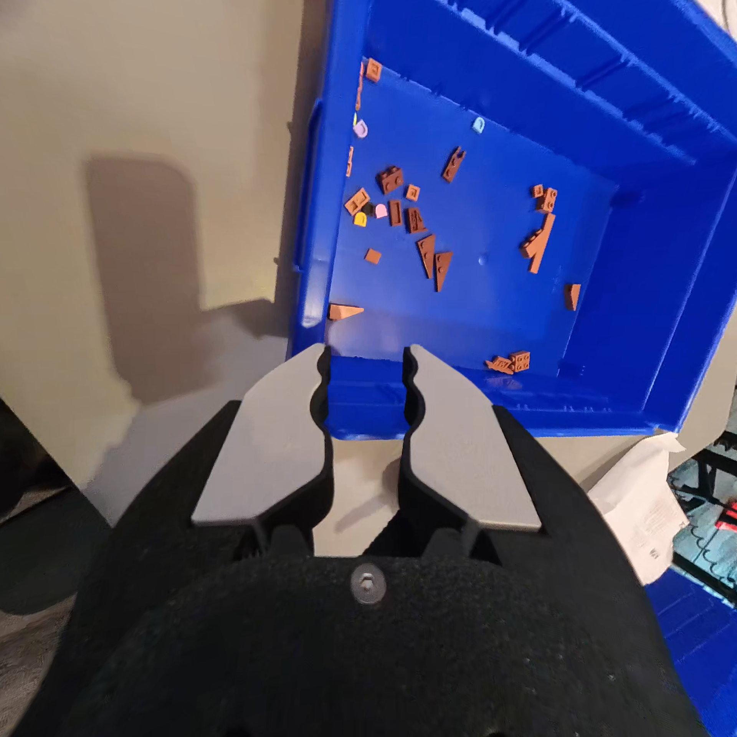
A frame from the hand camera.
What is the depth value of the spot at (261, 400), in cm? The spot at (261, 400) sits about 9.4 centimetres away.
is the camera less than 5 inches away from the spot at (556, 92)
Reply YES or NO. NO
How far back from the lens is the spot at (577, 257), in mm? Roughly 288 millimetres from the viewpoint.
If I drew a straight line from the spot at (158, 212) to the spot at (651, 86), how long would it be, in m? roughly 0.289 metres
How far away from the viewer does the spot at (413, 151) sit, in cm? About 21.1 centimetres from the camera.
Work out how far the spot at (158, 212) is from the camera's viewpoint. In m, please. Approximately 0.171 metres.
